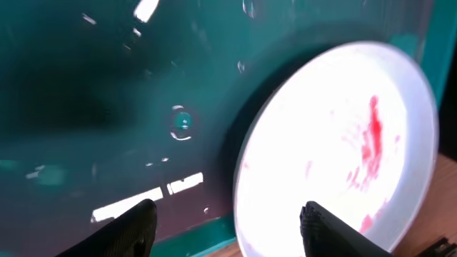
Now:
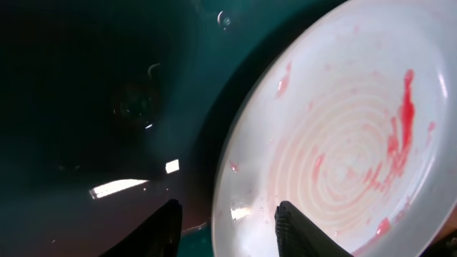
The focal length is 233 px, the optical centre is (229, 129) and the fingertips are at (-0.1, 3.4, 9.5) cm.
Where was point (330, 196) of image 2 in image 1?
[321, 192]
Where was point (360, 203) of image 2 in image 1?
[345, 199]
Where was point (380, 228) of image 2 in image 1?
[363, 224]
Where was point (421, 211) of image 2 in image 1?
[398, 211]
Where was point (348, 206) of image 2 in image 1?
[336, 201]
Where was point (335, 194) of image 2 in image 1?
[324, 191]
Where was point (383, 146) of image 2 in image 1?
[358, 154]
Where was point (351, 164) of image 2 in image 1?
[335, 168]
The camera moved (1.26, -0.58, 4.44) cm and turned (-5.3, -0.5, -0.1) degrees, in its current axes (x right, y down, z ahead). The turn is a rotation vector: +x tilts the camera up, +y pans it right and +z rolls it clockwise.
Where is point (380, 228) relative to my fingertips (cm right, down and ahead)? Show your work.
Match in image 1: (363, 224)
Lens distortion: small
Corrected for the turn = (363, 224) rotated by (5.3, 0.5, 0.1) degrees = (361, 200)
Parallax in y = 200 - 228 = -28 px
Pixels from centre = 200 - 129 = 71 px
Depth = (focal length * move down - pixels from centre * move ahead) / parallax = (233 * (-0.58) - 71 * 4.44) / (-28) = (-135.14 - 315.24) / (-28) = -450.38 / (-28) = 16.1 cm
Right of the camera ~ 10.6 cm
Down from the camera ~ 7.0 cm
From the fingertips = (right, down, depth) - fingertips = (10.6, 7.0, 16.1) - (-0.1, 3.4, 9.5) = (10.7, 3.6, 6.6) cm
Would the fingertips close on that exact spot? no
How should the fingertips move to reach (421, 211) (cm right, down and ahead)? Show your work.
Match in image 1: (398, 211)
Lens distortion: small
Corrected for the turn = (398, 211) rotated by (5.3, 0.5, 0.1) degrees = (396, 188)
Parallax in x = 396 - 421 = -25 px
Pixels from centre = 396 - 229 = 167 px
Depth = (focal length * move right - pixels from centre * move ahead) / parallax = (233 * 1.26 - 167 * 4.44) / (-25) = (293.58 - 741.48) / (-25) = -447.9 / (-25) = 17.9 cm
Right of the camera ~ 15.0 cm
Down from the camera ~ 6.4 cm
From the fingertips = (right, down, depth) - fingertips = (15.0, 6.4, 17.9) - (-0.1, 3.4, 9.5) = (15.1, 3.0, 8.4) cm
Would the fingertips close on that exact spot? no
